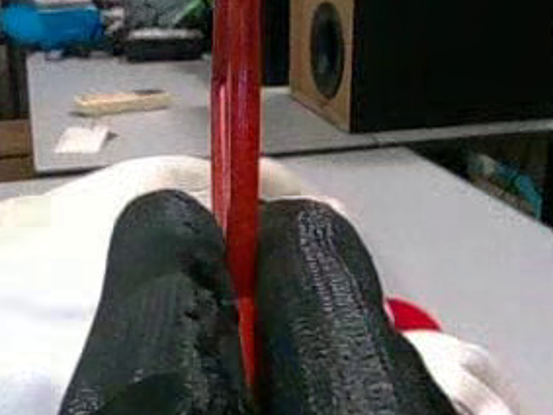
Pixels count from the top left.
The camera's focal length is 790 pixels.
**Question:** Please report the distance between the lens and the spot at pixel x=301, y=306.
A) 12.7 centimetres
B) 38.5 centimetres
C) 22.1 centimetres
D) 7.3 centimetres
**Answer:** D

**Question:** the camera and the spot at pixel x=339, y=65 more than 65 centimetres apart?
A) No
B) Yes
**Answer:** B

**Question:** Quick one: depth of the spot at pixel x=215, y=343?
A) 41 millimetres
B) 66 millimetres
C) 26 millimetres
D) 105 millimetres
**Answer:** B

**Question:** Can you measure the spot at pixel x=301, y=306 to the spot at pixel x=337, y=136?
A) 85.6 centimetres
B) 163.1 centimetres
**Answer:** A

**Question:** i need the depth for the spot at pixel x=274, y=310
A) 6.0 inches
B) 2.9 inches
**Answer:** B

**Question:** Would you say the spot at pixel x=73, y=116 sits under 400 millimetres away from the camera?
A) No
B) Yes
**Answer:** A

